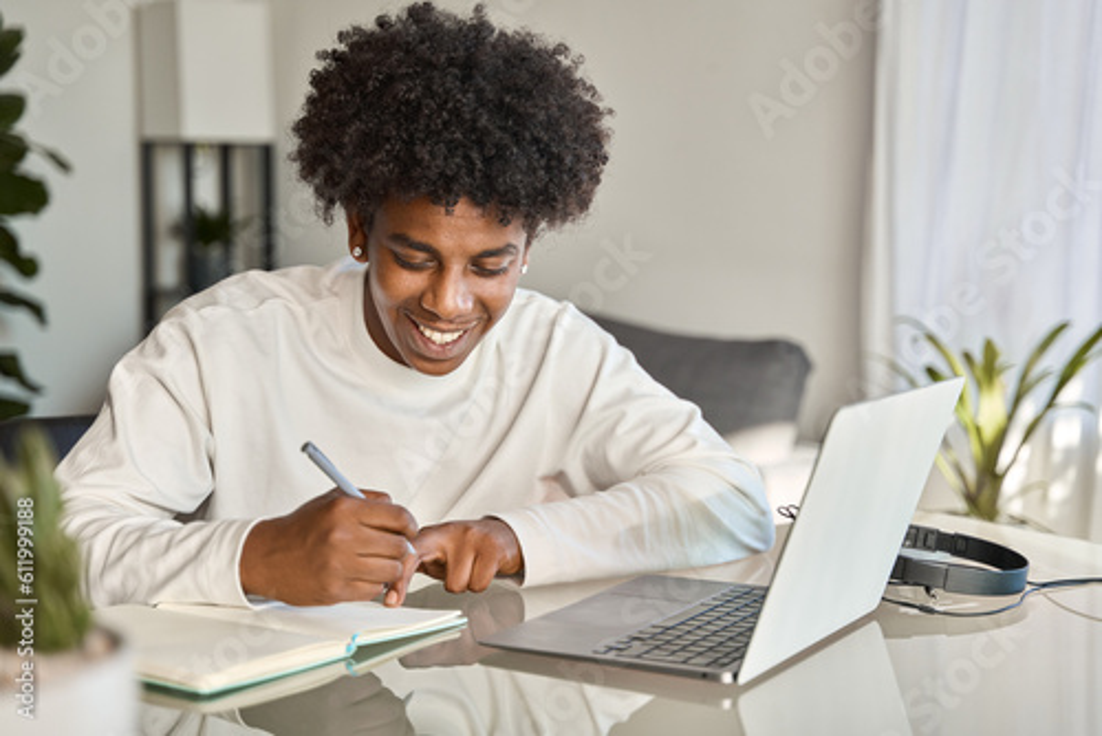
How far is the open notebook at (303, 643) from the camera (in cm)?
108.1
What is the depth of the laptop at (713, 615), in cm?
110.6
